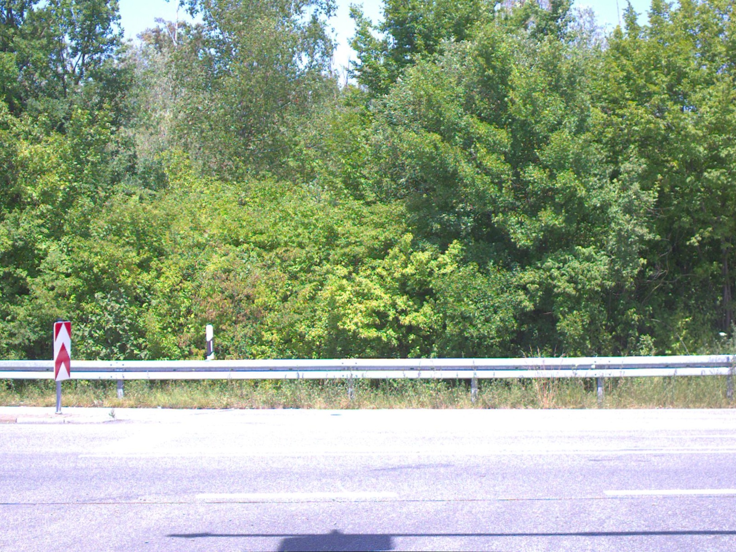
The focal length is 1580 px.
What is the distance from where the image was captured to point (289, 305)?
93.1 feet

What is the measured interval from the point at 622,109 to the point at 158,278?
8.85m

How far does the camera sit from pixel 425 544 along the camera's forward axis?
9.05 m

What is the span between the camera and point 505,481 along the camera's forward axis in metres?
12.4

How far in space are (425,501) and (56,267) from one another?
19999 mm

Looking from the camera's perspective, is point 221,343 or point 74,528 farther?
point 221,343

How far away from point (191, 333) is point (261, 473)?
52.8ft

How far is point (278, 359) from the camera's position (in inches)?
1093

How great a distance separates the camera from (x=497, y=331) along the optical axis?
26.2 meters

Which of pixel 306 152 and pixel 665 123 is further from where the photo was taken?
pixel 306 152

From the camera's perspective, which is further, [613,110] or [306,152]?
[306,152]

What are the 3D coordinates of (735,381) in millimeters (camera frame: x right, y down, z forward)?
(5860, 1674, 25175)

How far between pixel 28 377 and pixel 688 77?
14.4 m

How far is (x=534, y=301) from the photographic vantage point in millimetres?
26501

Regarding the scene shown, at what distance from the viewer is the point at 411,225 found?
28.2 m

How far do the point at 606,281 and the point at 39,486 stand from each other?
15.6m

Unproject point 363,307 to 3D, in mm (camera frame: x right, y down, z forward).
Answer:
(-82, 544, 27127)

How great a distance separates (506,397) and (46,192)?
10.4 meters

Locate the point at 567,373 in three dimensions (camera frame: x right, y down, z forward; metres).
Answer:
(3.13, 1.51, 24.69)

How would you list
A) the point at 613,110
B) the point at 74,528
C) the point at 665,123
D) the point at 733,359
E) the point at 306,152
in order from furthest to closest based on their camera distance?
the point at 306,152, the point at 613,110, the point at 665,123, the point at 733,359, the point at 74,528

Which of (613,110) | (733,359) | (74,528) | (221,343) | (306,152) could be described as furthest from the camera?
(306,152)

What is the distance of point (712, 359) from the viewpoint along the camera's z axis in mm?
24513

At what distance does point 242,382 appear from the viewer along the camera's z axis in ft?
84.3
